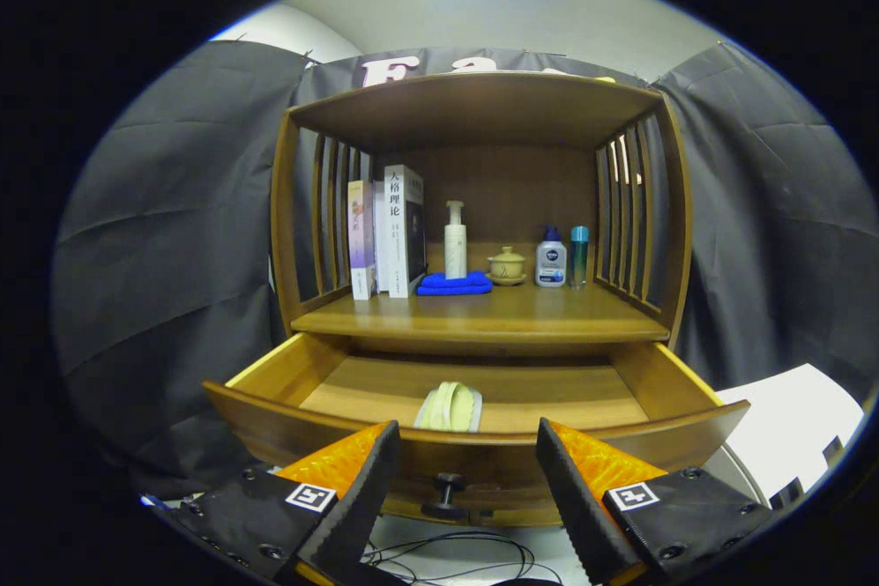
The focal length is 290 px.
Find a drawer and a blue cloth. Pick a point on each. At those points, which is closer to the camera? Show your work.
Drawer: pixel (328, 386), depth ≈ 39.8 cm
Blue cloth: pixel (473, 285), depth ≈ 52.1 cm
Comparison: 39.8 < 52.1
Answer: drawer
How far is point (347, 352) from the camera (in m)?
0.50
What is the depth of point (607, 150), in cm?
47.3
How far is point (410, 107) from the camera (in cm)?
34.2
